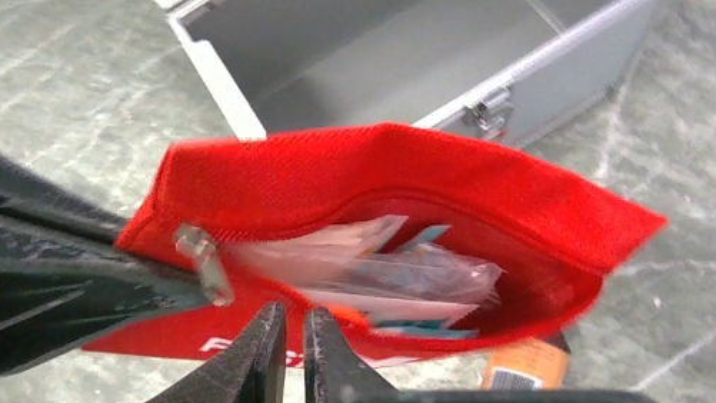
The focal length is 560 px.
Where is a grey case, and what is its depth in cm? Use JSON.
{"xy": [469, 22], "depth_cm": 43.9}
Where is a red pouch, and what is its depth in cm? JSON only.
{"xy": [523, 215], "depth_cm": 18.6}
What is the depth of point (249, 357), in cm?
10.4
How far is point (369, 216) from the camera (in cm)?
18.3
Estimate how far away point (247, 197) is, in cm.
15.8
